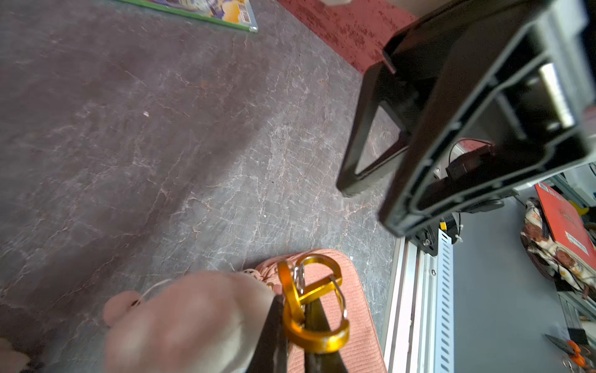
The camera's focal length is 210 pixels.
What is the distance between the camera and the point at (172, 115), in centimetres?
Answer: ~29.1 cm
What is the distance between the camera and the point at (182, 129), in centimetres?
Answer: ~29.0 cm
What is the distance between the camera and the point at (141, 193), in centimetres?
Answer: ~23.9 cm
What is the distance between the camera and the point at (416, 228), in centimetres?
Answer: ~10.0 cm
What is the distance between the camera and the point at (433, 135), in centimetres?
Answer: ~8.4 cm
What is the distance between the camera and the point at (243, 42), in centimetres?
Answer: ~41.1 cm
